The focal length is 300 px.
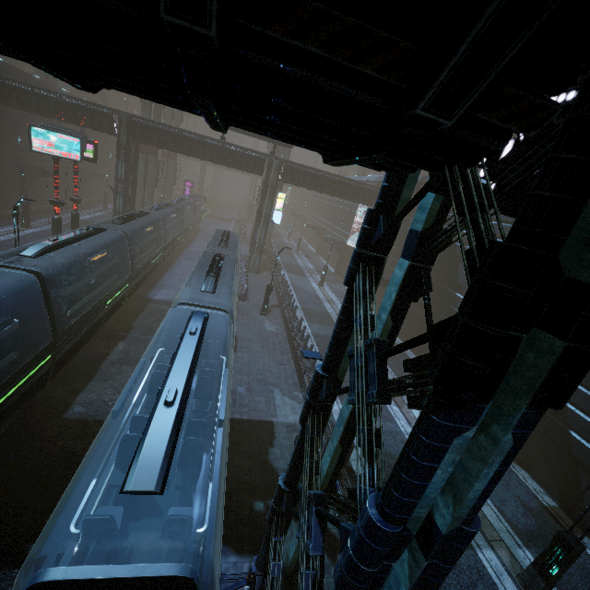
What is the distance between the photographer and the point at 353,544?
336cm

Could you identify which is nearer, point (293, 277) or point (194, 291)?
point (194, 291)

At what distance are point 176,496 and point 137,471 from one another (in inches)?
81.4

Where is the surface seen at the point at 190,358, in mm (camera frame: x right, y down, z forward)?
(-2583, 1559, 7281)

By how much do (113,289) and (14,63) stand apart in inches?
2748

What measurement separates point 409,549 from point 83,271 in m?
16.0

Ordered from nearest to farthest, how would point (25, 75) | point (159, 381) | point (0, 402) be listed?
point (159, 381)
point (0, 402)
point (25, 75)

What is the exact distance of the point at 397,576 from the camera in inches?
151

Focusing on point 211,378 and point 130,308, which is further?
point 130,308

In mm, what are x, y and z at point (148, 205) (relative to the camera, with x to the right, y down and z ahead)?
(-18574, -11426, 37500)

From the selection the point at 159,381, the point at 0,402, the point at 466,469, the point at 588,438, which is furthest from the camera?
the point at 588,438

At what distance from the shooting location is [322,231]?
171 feet

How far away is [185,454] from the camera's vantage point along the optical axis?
6281 millimetres

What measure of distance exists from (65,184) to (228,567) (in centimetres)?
5042

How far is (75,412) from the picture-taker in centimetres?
1232

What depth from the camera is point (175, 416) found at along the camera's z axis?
18.2 ft

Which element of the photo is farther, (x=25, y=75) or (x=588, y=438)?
(x=25, y=75)

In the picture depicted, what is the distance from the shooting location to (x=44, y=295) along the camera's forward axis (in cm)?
1098

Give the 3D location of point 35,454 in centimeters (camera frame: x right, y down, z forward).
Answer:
(-912, 562, 1037)

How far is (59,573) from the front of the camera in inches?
138

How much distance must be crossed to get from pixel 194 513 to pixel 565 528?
47.7 feet

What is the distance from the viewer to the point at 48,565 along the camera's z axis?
7.86 m

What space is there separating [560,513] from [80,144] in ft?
105
